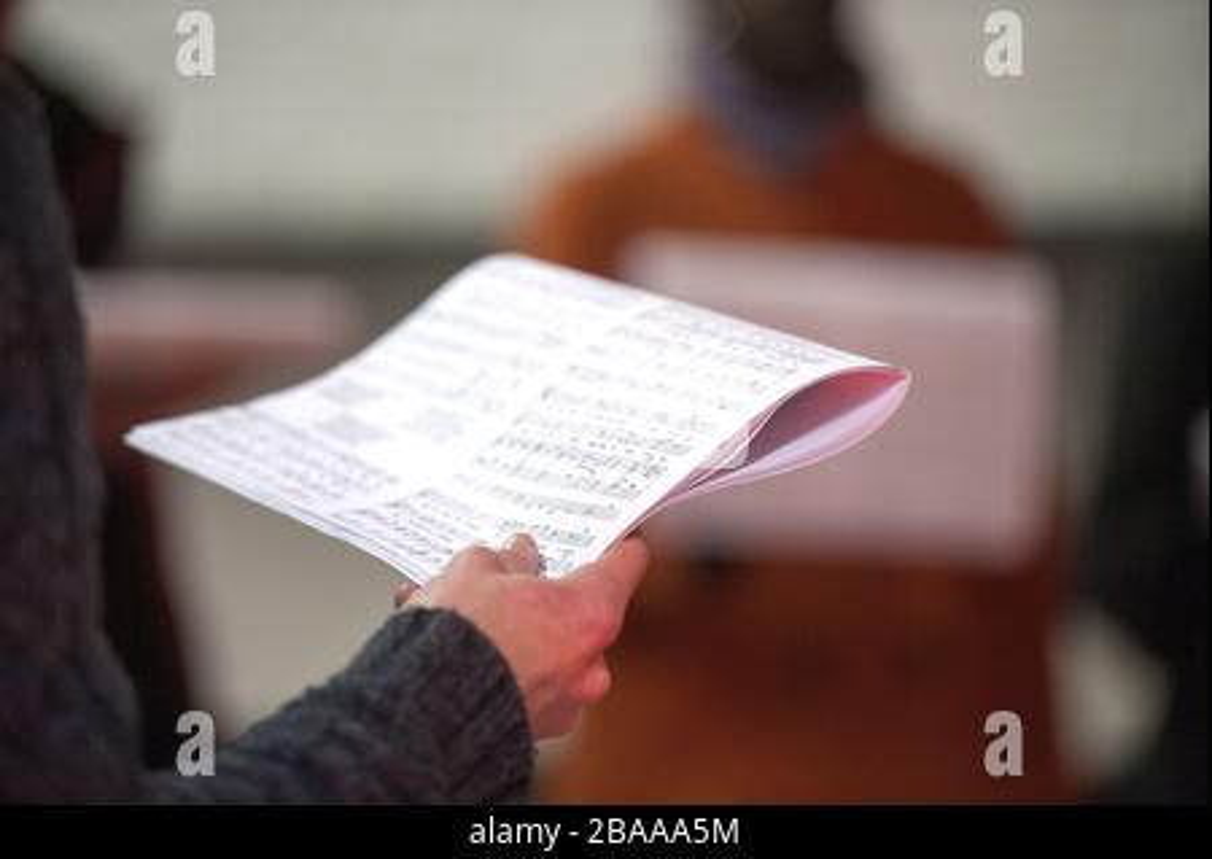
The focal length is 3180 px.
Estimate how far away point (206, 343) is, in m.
2.796
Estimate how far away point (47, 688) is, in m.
1.767
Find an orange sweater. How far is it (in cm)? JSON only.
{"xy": [752, 195], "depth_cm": 309.2}
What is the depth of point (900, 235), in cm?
308.9
